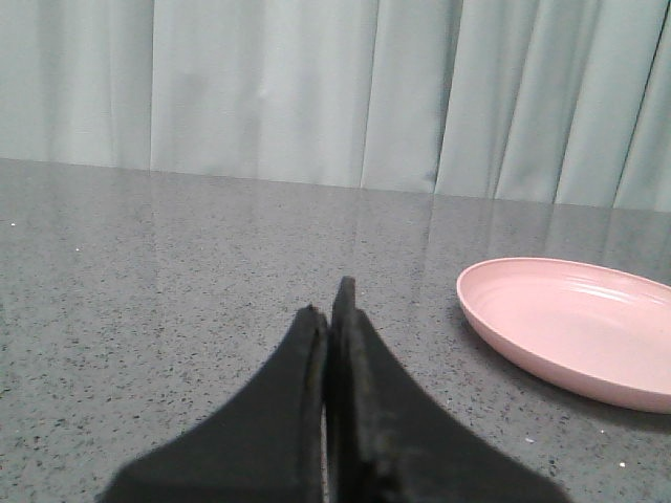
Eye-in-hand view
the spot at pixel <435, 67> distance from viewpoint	73 cm
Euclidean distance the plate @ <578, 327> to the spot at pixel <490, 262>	8 cm
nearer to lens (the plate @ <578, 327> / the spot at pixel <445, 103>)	The plate @ <578, 327>
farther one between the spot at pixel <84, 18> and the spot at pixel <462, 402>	The spot at pixel <84, 18>
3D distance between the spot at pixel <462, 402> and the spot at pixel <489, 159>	55 cm
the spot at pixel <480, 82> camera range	73 cm
